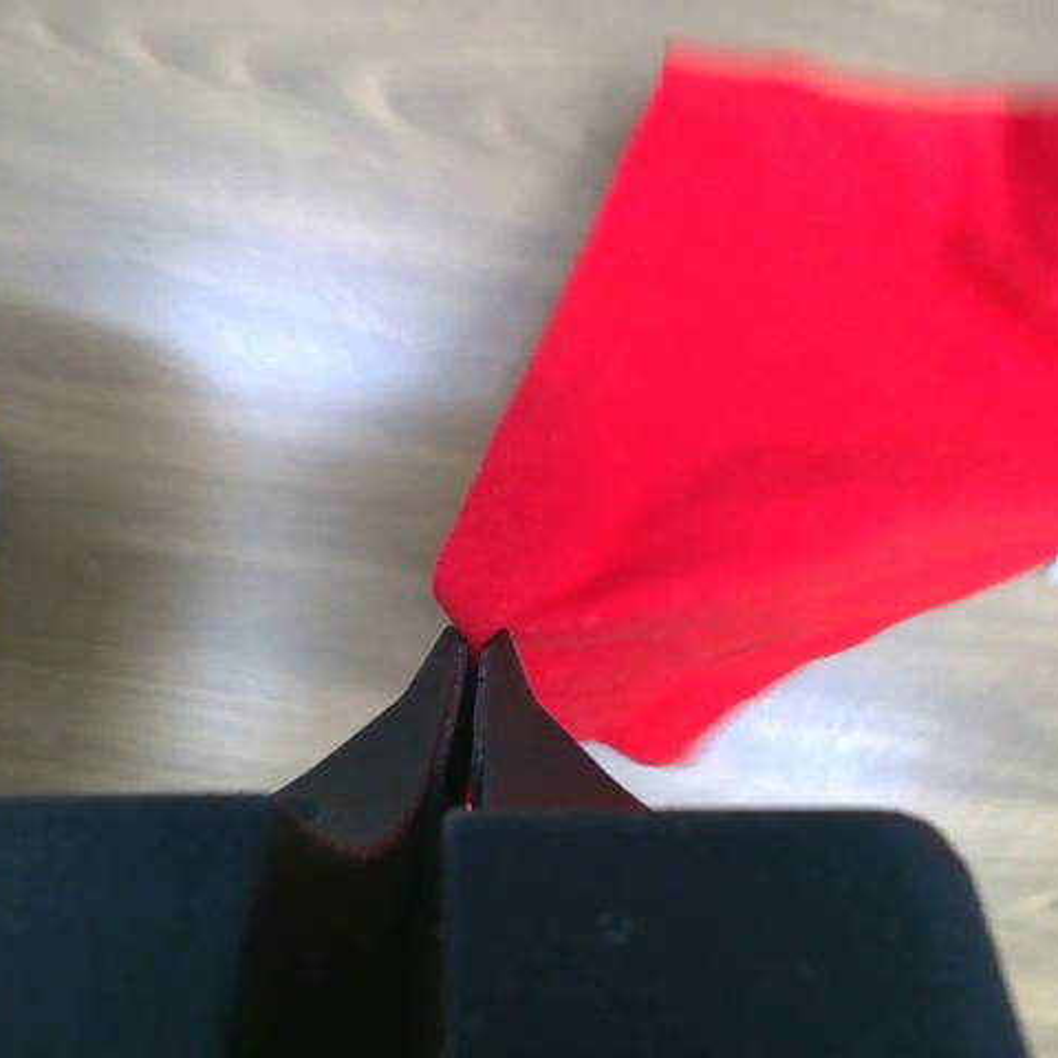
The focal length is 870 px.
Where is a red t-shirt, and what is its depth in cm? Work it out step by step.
Pixel: (838, 375)
Opposite edges: (810, 73), (841, 652)
Apparent size = √((841 − 810)² + (652 − 73)²) = 580 px
Physical size ≈ 17.2 cm
Distance = focal length × physical size ÷ apparent size = 870 × 17.2 ÷ 580 = 25.8 cm
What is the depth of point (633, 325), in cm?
25.1
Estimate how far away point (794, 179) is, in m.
0.248
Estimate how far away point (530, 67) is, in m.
0.236
